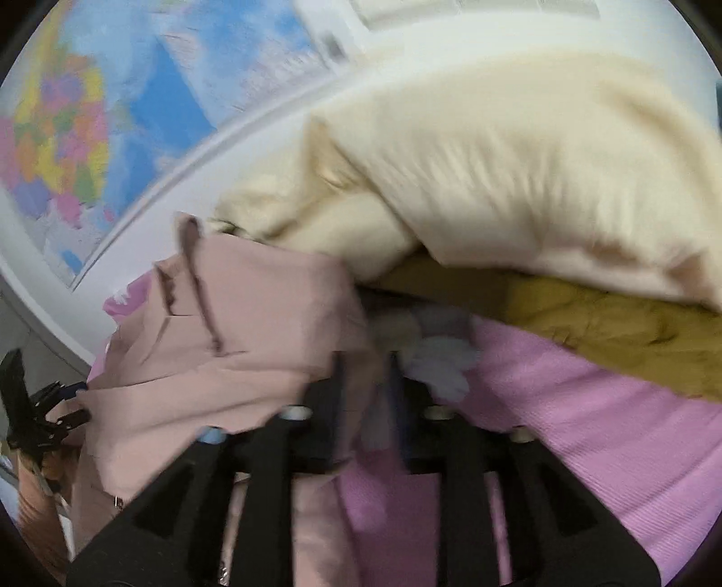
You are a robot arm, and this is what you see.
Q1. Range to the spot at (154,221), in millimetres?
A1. 301 millimetres.

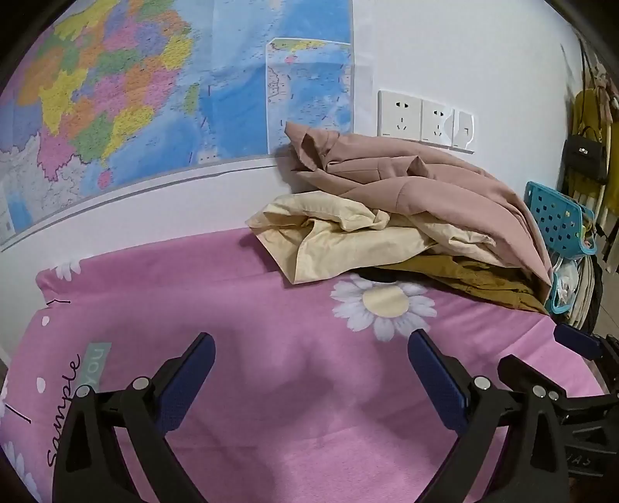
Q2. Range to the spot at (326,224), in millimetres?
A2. 279 millimetres.

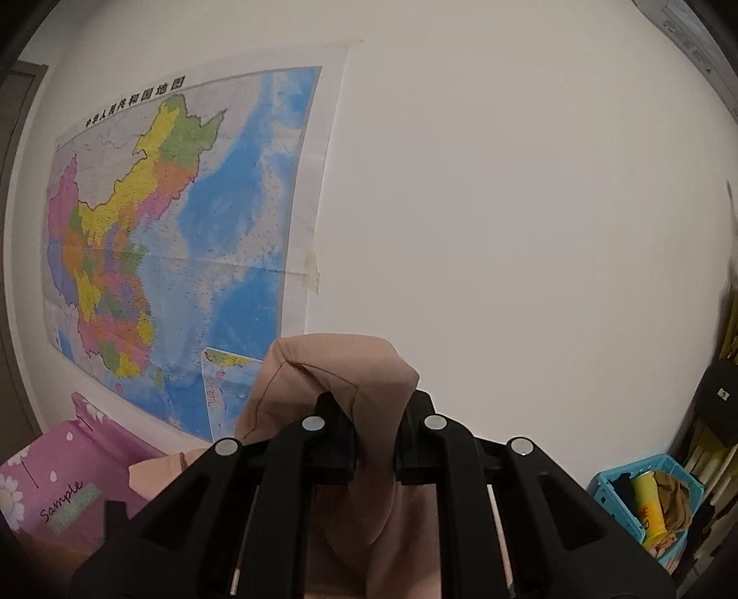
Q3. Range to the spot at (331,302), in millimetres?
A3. 333 millimetres.

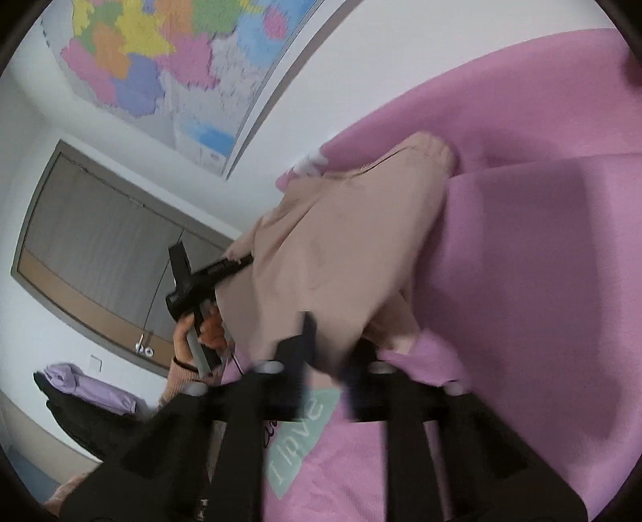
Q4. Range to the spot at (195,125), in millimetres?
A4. 377 millimetres.

